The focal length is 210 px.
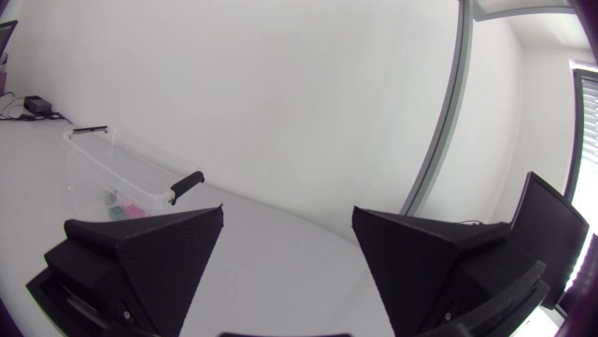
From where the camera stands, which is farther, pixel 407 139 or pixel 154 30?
pixel 407 139

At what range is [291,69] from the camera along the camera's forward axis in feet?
2.273

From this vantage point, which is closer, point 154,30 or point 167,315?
point 167,315

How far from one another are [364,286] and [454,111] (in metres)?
0.609

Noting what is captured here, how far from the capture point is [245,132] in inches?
28.42

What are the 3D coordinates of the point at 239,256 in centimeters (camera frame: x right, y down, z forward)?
(-11.8, 22.6, 44.5)

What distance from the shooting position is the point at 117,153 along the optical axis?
383 mm

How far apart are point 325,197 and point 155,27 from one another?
956mm

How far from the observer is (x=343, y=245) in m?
0.678

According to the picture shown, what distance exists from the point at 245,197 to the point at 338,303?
1.646ft

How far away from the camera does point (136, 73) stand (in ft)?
1.994

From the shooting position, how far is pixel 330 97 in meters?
0.734

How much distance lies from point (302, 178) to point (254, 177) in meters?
0.176

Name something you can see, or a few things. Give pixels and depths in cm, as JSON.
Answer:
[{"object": "container", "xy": [117, 180], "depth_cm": 22.0}]

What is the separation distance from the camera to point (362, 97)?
749 millimetres

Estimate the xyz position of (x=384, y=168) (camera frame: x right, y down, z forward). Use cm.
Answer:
(39.3, 4.3, 83.0)

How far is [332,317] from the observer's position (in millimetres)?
339
